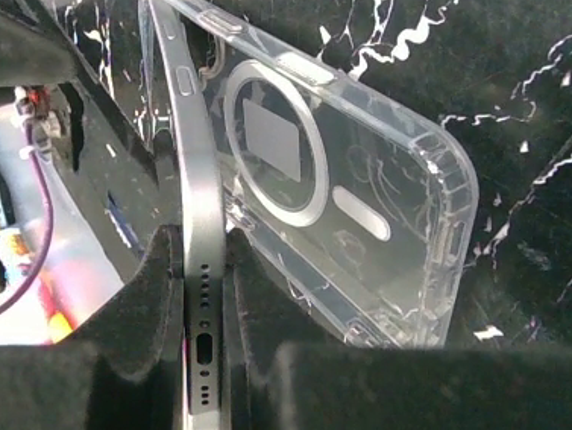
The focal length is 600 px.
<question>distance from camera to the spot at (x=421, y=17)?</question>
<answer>Roughly 13.6 cm.</answer>
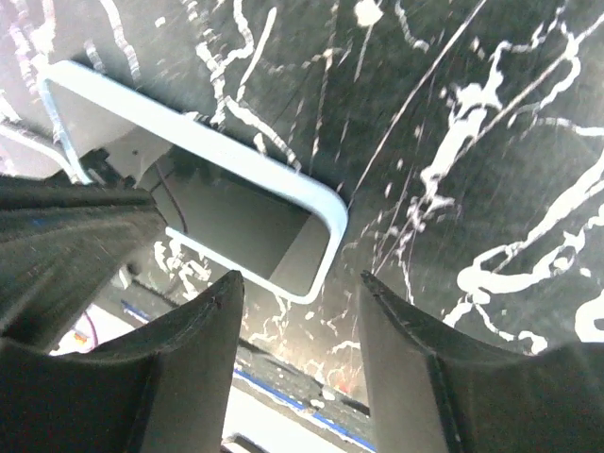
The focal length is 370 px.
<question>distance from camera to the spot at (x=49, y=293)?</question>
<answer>Roughly 13.0 cm.</answer>
